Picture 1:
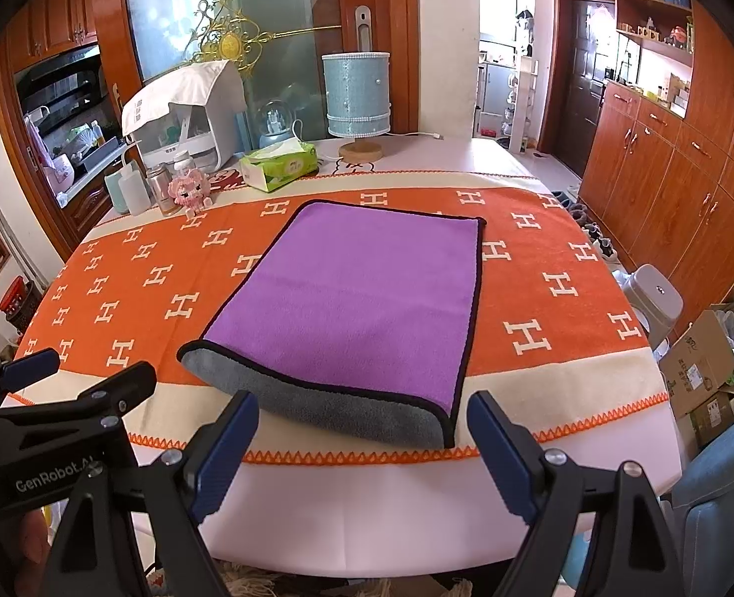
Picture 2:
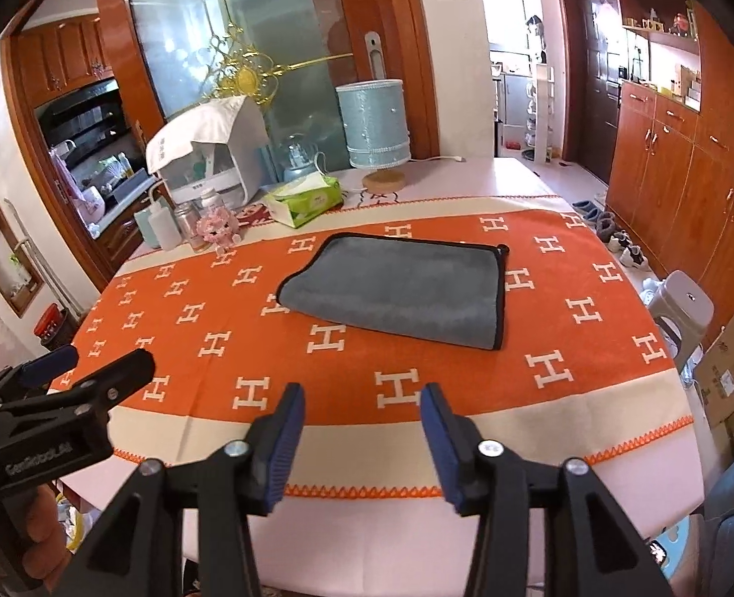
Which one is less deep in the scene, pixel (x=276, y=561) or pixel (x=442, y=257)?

pixel (x=276, y=561)

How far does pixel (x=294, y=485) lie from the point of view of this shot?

roughly 25.1 cm

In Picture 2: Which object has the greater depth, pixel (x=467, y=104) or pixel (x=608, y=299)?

pixel (x=467, y=104)

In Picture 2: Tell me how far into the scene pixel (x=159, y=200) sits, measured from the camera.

roughly 63.2 cm

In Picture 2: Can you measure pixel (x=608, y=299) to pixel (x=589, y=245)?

roughly 13.4 cm

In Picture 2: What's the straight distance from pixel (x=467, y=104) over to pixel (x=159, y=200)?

roughly 84.6 cm

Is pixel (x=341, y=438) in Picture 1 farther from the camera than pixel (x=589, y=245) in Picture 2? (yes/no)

no

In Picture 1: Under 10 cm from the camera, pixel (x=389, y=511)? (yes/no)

no

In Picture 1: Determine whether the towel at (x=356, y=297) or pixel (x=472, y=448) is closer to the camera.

pixel (x=472, y=448)

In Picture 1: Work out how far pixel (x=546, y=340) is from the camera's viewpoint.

roughly 30.5 cm

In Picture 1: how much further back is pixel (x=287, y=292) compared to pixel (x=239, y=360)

roughly 8.1 cm

